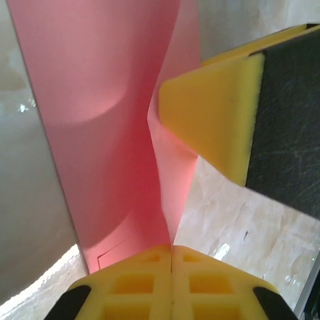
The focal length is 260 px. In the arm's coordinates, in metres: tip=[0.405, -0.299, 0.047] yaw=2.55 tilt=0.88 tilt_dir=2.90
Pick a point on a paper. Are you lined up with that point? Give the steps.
Paper: at (107, 133)
Where the gripper would land, going straight down: (122, 234)
Offset right in the picture: about -0.005 m
Offset up in the picture: about 0.044 m
Picture right, in the arm's axes = (cos(yaw), sin(yaw)) = (cos(2.55), sin(2.55)) = (-0.830, 0.558)
Picture up, in the arm's axes = (-sin(yaw), cos(yaw)) = (-0.558, -0.830)
Move = offset right * picture right + offset up * picture up = -0.005 * (-0.830, 0.558) + 0.044 * (-0.558, -0.830) = (-0.020, -0.039) m
Target = tip + move = (0.405, -0.299) + (-0.020, -0.039) = (0.385, -0.338) m
Distance to move = sqrt((-0.020)^2 + (-0.039)^2) = 0.044 m
Lined up (within 0.02 m)? 0.044 >= 0.02, so no
